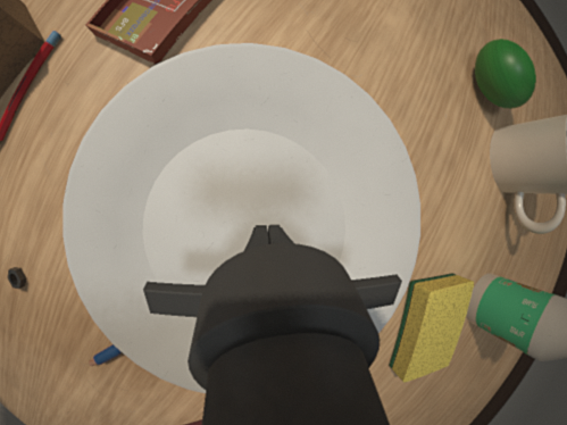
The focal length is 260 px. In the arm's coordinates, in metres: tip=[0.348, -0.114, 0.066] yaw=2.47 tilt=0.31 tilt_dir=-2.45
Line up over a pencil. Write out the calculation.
Pencil: at (24, 86)
Going straight down, the gripper lands at: (265, 227)
Gap right in the image: about -0.186 m
Gap up in the image: about 0.105 m
Image right, in the arm's axes = (cos(yaw), sin(yaw)) = (cos(2.47), sin(2.47)) = (-0.783, 0.622)
Image up, in the arm's axes = (-sin(yaw), cos(yaw)) = (-0.622, -0.783)
Move = gap right * image right + gap up * image up = -0.186 * (-0.783, 0.622) + 0.105 * (-0.622, -0.783) = (0.080, -0.198) m
Target = tip + move = (0.348, -0.114) + (0.080, -0.198) = (0.428, -0.312) m
Length of the move = sqrt(0.080^2 + (-0.198)^2) = 0.214 m
Lined up to begin with (within 0.02 m)? 0.214 >= 0.02, so no
